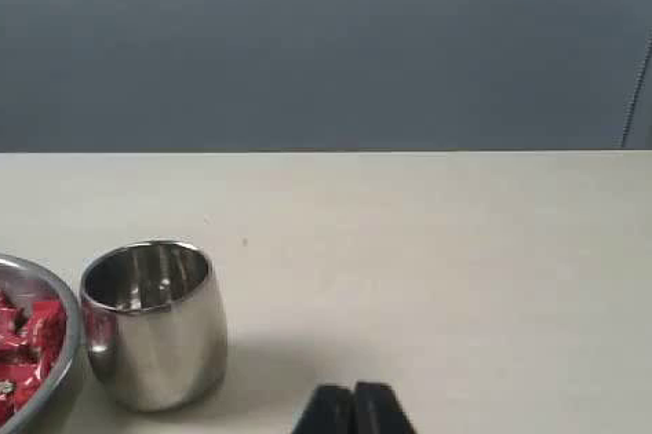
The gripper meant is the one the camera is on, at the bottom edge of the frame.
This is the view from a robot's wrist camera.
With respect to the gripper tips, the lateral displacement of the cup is 0.095 meters left.
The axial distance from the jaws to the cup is 0.200 meters.
